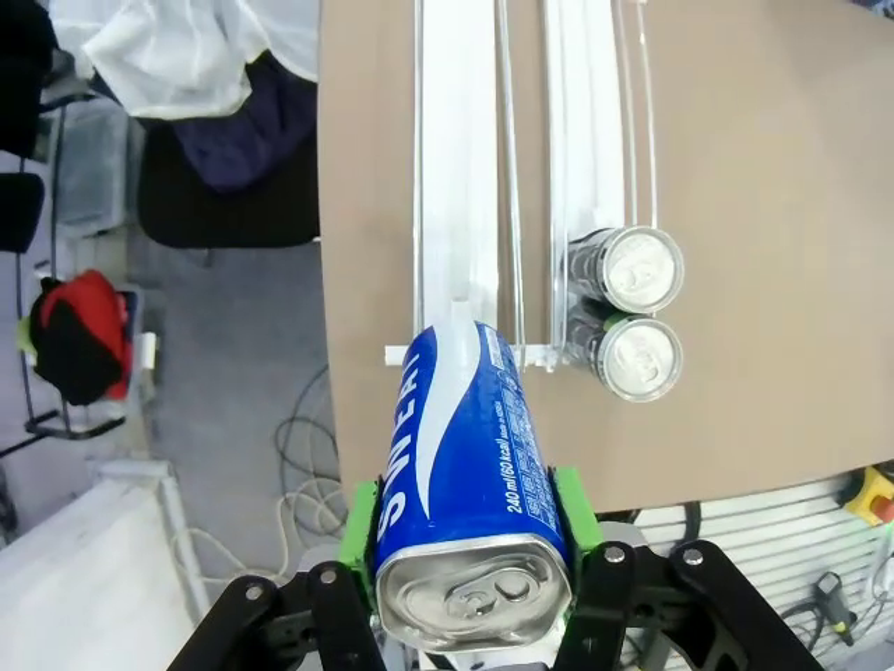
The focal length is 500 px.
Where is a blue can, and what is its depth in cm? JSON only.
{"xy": [470, 548], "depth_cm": 10.6}
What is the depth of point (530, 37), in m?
0.402
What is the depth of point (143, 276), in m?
1.355
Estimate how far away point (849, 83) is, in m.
0.397
